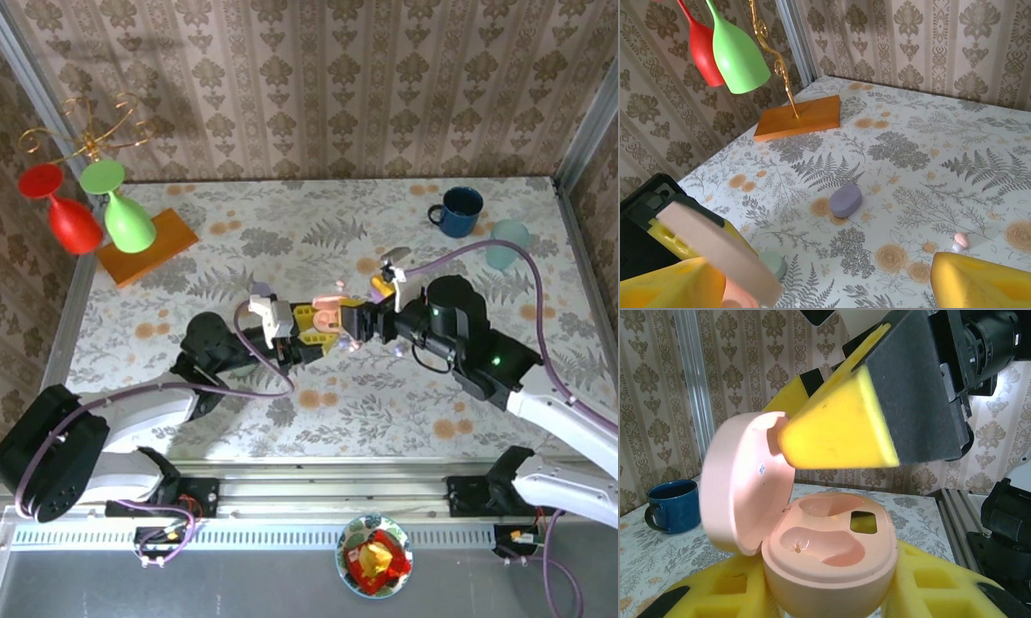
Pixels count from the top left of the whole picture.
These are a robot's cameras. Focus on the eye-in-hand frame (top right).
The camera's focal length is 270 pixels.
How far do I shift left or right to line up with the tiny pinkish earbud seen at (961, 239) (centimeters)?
17.9 cm to the right, more or less.
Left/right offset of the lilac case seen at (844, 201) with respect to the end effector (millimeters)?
33 mm to the right, more or less.
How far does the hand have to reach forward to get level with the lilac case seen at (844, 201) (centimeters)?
29.4 cm or so.
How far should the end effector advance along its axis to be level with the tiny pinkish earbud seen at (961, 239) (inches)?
Something like 8.0 in.
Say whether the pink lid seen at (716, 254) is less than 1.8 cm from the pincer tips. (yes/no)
no
